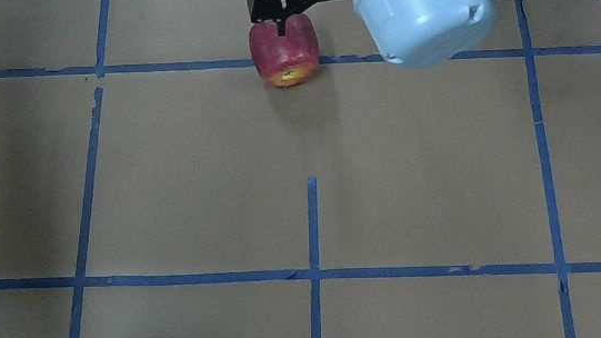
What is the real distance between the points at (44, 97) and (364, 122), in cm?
36.7
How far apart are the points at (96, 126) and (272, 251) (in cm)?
24.6
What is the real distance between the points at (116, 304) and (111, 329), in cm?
2.5
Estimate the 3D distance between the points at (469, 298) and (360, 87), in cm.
25.1
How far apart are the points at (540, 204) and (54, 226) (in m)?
0.51
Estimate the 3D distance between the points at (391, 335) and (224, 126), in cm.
28.2
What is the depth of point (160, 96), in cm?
87.2
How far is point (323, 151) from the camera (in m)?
0.84
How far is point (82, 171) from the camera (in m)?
0.84
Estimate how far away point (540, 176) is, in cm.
81.4
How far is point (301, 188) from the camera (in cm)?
82.6
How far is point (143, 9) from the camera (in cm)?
92.5
